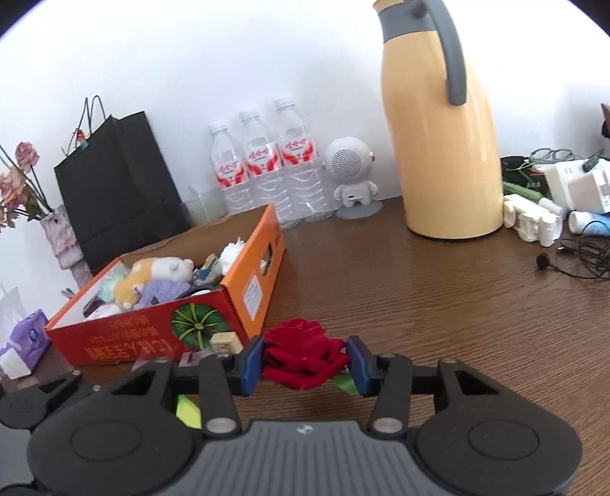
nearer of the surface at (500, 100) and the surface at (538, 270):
the surface at (538, 270)
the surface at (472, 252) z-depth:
27cm
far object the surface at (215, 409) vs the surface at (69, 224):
the surface at (69, 224)
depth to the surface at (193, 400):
19cm
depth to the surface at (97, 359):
27cm
